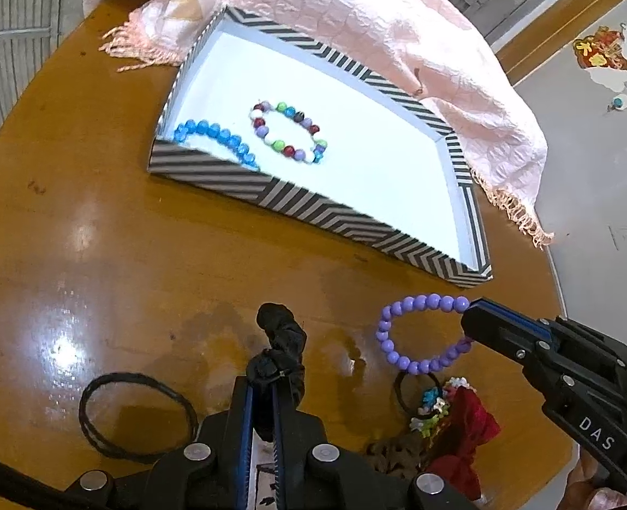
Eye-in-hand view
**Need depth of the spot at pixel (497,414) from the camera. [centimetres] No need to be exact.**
30 cm.

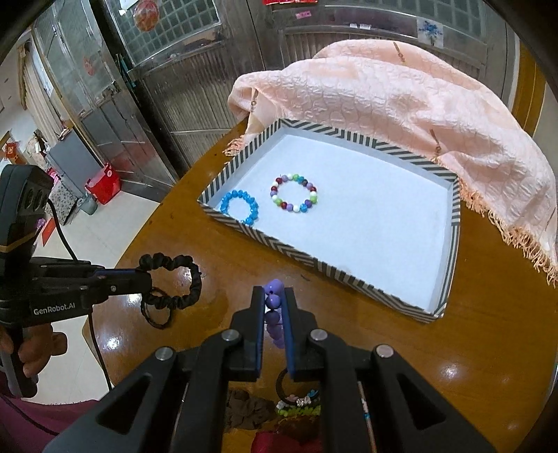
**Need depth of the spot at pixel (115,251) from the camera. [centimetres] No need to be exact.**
149 cm.

